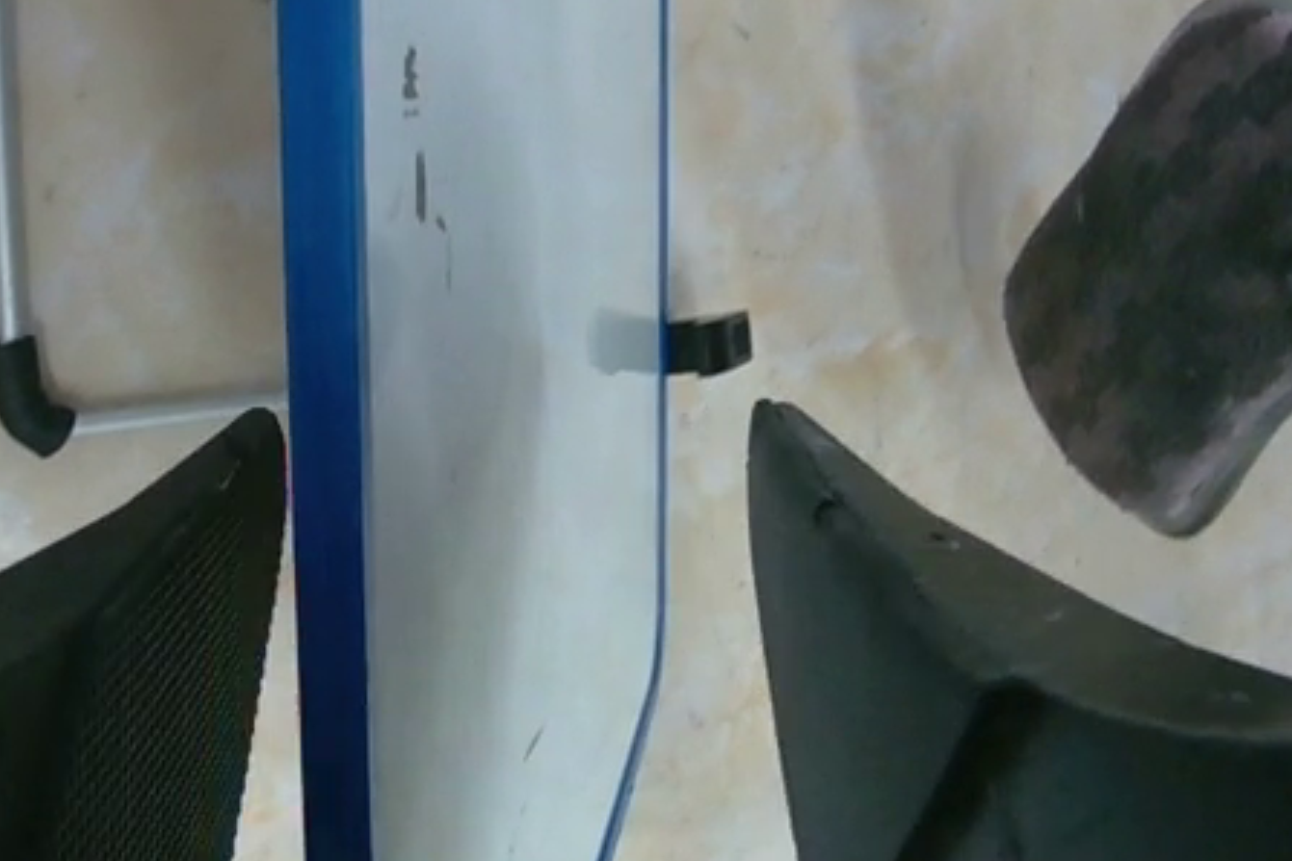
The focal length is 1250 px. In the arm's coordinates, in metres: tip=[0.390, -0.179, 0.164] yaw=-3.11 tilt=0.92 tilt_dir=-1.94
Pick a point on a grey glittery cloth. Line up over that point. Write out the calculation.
Grey glittery cloth: at (1276, 145)
Spot straight below the gripper: (518, 436)
Gap right in the picture ≈ 0.181 m
Gap up in the picture ≈ 0.041 m
Picture right, in the arm's axes = (cos(yaw), sin(yaw)) = (cos(-3.11), sin(-3.11)) = (-1.000, -0.032)
Picture up, in the arm's axes = (-sin(yaw), cos(yaw)) = (0.032, -1.000)
Move = gap right · picture right + gap up · picture up = 0.181 · (-1.000, -0.032) + 0.041 · (0.032, -1.000) = (-0.180, -0.047) m
New position = tip + move = (0.390, -0.179) + (-0.180, -0.047) = (0.210, -0.226) m
Length of the move = √((-0.180)² + (-0.047)²) = 0.186 m
Lined up already (within 0.02 m)? 0.186 ≥ 0.02, so no
